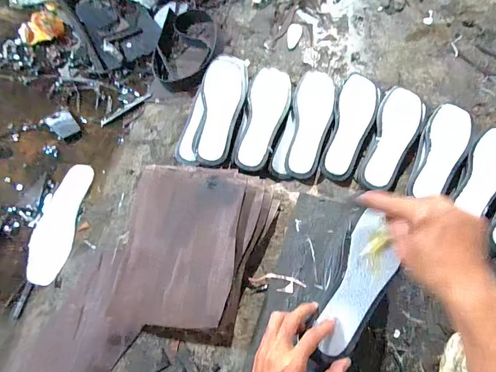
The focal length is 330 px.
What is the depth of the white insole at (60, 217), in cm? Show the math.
Edge pixels: (76, 164), (38, 286)
Physical span ≈ 25.2 cm
Apparent span = √((76 - 38)² + (286 - 164)²) = 128 px
Distance = focal length × physical span / apparent span = 330 × 25.2 / 128 = 65.0 cm
